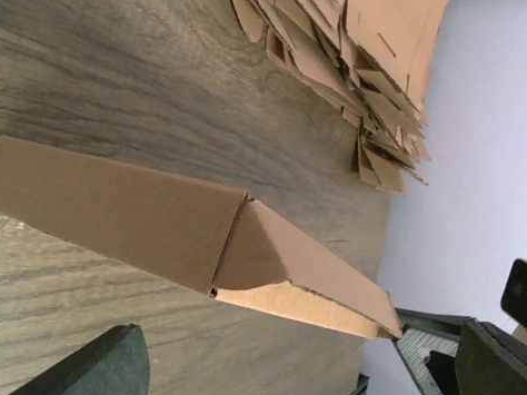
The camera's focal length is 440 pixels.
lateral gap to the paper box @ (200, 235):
3.0 cm left
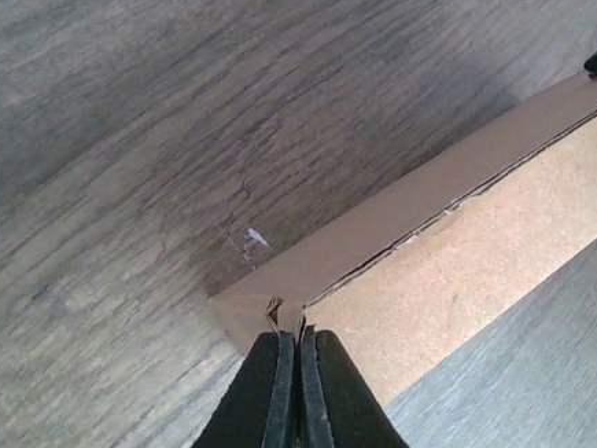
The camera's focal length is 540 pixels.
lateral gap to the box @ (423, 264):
2.9 cm right
